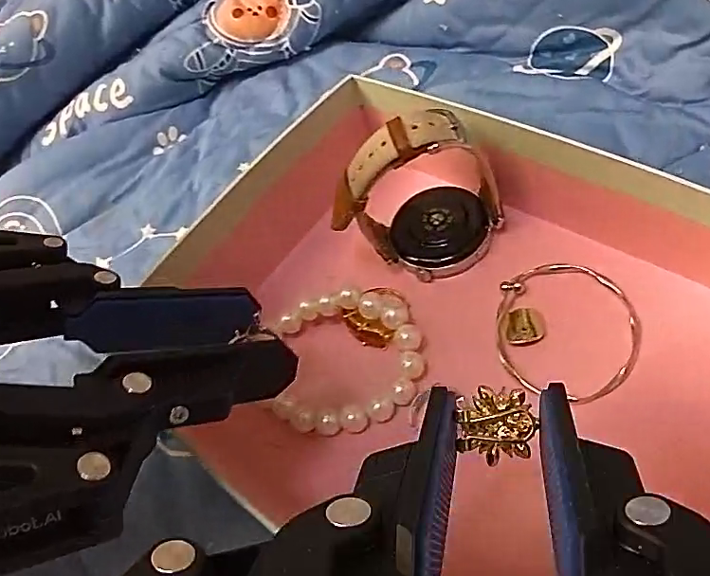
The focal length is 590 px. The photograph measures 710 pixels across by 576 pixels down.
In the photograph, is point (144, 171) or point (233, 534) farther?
point (144, 171)

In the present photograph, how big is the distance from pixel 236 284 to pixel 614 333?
0.480ft

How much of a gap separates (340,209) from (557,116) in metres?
0.114

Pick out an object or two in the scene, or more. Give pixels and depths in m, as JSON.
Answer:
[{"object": "gold leaf ornament", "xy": [498, 424], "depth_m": 0.123}]

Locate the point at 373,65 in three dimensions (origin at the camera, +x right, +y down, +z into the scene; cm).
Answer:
(0.6, -11.7, 29.5)

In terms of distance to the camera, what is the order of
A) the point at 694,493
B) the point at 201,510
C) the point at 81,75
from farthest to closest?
the point at 81,75
the point at 201,510
the point at 694,493

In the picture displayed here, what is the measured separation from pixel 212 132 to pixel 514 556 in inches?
9.90

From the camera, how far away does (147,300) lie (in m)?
0.160

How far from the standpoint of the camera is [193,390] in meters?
0.137

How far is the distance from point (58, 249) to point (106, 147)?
0.163 meters

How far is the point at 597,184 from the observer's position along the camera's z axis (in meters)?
0.181

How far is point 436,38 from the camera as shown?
0.290 metres

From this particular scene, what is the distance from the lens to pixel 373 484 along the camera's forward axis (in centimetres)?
9.4

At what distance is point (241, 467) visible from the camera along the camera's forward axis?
7.97 inches

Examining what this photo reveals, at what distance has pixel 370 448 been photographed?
0.193 meters

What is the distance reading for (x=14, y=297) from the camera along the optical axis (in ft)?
0.473

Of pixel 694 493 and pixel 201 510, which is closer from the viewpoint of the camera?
pixel 694 493

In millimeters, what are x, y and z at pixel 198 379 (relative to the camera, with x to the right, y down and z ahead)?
(-40, 23, 141)
